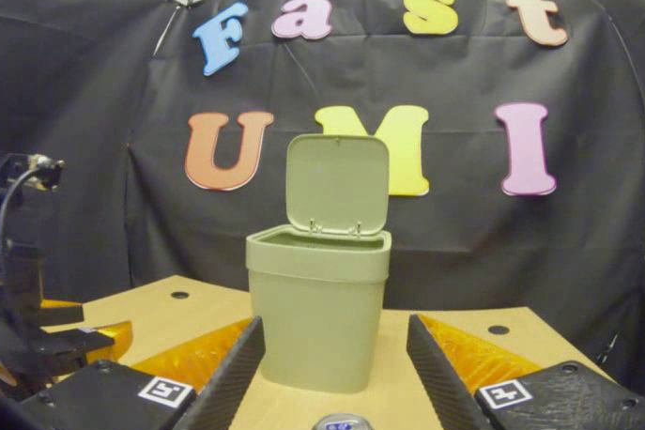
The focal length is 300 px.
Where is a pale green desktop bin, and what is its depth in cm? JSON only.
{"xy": [319, 256], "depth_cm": 37.3}
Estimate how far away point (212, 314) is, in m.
0.674
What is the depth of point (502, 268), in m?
0.754
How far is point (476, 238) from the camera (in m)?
0.779
